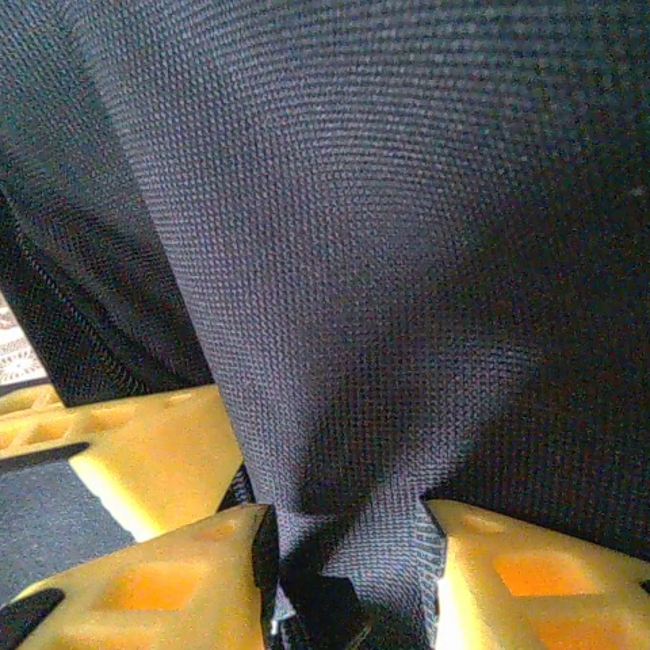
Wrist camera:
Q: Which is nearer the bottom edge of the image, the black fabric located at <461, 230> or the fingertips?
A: the fingertips
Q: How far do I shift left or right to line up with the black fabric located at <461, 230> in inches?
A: right: 0.5 inches
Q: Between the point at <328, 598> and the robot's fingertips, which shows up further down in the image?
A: the point at <328, 598>
